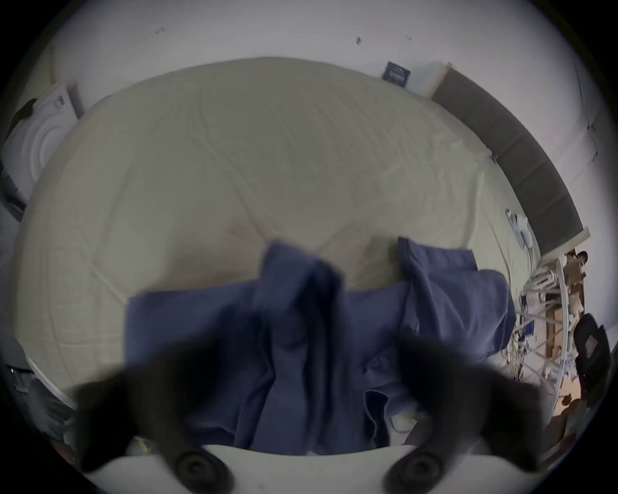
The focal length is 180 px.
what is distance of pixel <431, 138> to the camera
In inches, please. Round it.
12 in
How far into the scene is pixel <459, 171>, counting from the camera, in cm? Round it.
29 cm
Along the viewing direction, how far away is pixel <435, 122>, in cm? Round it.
37 cm
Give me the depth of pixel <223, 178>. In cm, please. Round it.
16 cm
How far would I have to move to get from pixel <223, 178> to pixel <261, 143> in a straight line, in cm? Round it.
7 cm
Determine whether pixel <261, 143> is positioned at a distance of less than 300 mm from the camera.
yep
